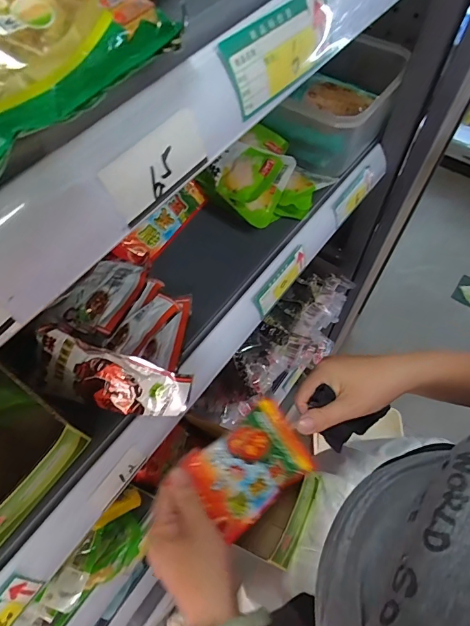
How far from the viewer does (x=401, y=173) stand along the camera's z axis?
0.869m

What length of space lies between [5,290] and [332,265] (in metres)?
0.773

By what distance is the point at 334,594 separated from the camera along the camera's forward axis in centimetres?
35.2

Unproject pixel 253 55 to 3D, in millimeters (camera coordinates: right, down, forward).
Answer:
(9, -130, 202)

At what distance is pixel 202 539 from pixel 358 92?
55.8 centimetres

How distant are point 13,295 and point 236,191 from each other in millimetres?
330

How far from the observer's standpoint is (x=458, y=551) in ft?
0.777

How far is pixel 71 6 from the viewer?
15.6cm

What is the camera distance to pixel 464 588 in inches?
8.85

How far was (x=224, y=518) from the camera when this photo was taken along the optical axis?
1.287ft

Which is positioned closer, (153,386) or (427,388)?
(153,386)

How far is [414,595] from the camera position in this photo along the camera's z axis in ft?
0.758

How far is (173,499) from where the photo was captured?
36.7cm

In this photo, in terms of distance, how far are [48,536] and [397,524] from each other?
0.295m

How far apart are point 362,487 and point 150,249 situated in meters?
0.344

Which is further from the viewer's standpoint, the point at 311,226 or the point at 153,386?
the point at 311,226

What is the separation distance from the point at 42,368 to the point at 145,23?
10.89 inches

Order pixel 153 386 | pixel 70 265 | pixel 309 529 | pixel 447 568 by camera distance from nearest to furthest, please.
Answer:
pixel 70 265, pixel 447 568, pixel 153 386, pixel 309 529

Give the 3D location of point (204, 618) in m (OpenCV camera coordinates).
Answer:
(-0.024, 0.236, 0.311)

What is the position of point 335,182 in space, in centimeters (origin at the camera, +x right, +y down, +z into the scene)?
(11.8, -15.5, 47.5)

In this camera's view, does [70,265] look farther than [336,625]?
No

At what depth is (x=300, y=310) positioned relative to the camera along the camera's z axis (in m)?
0.708

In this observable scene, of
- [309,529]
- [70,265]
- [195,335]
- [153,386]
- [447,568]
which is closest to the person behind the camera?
[70,265]
